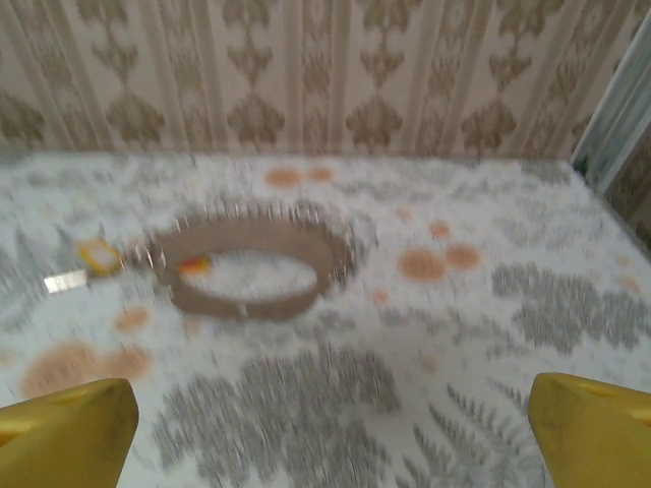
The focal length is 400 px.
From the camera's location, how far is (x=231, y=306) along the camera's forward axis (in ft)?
1.01

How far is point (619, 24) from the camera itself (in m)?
0.41

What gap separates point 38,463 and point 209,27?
0.43 metres

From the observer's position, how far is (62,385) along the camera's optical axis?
0.843 ft

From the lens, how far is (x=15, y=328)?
0.29 m

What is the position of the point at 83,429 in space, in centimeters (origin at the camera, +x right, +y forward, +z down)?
(-4.7, 7.6, 3.6)

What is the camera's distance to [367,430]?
245mm

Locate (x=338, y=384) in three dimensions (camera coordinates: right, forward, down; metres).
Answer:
(0.007, 0.266, 0.095)

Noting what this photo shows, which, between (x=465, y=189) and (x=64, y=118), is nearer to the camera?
(x=465, y=189)

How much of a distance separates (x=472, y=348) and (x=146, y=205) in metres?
0.32

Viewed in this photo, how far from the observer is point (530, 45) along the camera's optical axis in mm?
424

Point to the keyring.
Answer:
[244,303]

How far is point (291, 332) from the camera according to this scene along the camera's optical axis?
0.964ft

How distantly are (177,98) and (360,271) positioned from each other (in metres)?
0.30

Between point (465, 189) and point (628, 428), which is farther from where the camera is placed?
point (465, 189)

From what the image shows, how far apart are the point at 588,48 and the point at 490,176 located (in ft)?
0.56

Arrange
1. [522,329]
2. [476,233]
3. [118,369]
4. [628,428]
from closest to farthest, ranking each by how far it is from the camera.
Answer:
[628,428] < [118,369] < [522,329] < [476,233]

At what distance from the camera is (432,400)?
0.857 ft
